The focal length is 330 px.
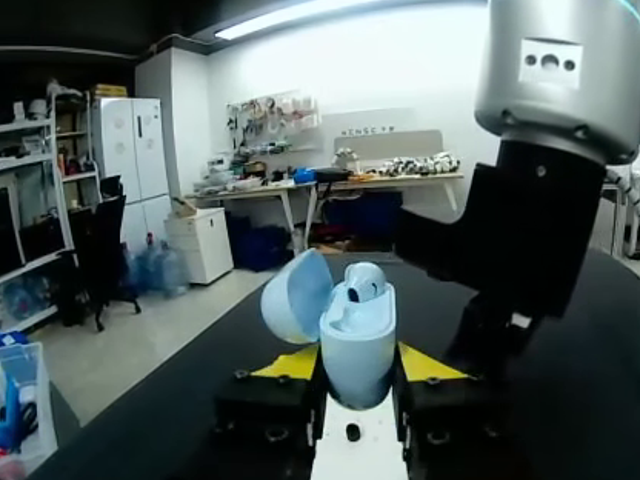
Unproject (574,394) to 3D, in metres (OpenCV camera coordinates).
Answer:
(0.229, 0.151, 0.207)

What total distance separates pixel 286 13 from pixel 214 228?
85.09 inches

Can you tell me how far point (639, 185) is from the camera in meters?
1.608

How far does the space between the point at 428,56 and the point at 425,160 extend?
107.5cm

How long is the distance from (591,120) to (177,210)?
2.968m

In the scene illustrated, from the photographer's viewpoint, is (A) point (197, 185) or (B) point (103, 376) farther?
(A) point (197, 185)

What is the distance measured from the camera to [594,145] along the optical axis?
100 millimetres

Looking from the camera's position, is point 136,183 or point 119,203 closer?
point 119,203

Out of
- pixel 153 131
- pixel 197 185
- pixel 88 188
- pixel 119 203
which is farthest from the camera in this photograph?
pixel 197 185

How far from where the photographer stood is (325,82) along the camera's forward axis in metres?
3.068

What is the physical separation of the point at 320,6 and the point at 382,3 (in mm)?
659

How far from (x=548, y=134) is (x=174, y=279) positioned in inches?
111.61

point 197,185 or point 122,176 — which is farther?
point 197,185

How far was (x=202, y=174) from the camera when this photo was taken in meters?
3.628

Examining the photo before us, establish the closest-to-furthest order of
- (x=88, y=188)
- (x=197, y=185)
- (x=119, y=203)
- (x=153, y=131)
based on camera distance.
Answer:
(x=119, y=203) < (x=88, y=188) < (x=153, y=131) < (x=197, y=185)

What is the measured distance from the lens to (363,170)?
116.13 inches

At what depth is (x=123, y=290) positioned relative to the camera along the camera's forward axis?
252.3 centimetres

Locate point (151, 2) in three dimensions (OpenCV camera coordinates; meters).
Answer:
(-2.112, -2.694, 2.662)

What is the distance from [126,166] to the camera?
2.801 meters

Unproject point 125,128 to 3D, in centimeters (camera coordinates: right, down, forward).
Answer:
(-202.4, -108.2, 274.0)

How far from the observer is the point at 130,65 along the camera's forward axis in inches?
129.22

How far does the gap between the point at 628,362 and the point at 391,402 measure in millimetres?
264

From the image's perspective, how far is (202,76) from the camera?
11.576 feet
